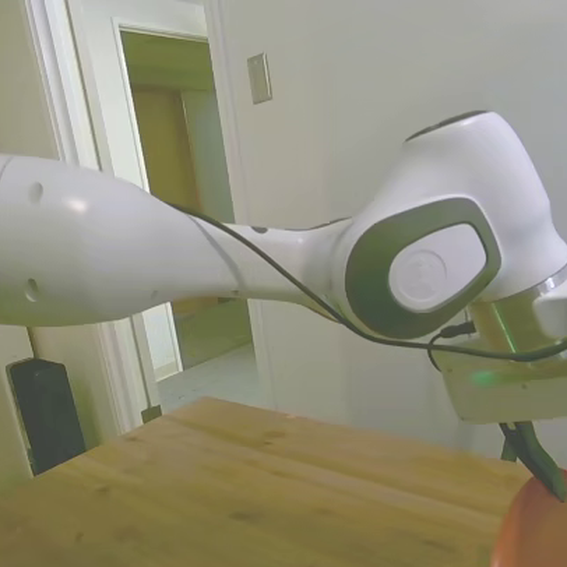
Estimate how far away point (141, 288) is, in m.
0.36
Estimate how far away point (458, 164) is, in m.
0.37
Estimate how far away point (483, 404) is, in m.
0.49
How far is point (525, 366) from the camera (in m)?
0.45
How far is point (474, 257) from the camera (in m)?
0.37
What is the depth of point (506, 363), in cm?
45.9
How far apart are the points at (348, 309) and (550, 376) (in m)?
0.18
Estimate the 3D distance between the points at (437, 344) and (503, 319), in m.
0.10
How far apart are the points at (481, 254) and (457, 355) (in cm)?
13.8
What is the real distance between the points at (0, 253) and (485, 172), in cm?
31.1
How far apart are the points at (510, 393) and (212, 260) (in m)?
0.28
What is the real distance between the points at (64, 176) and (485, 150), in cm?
27.3
